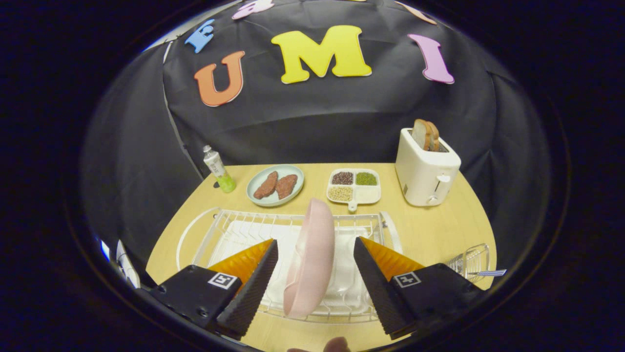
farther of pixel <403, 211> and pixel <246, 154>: pixel <246, 154>
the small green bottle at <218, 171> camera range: 46 centimeters
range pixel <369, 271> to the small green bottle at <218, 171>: 54 centimeters
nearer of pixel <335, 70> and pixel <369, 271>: pixel <369, 271>
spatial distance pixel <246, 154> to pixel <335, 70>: 59 centimeters
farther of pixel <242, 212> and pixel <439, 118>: pixel <439, 118>
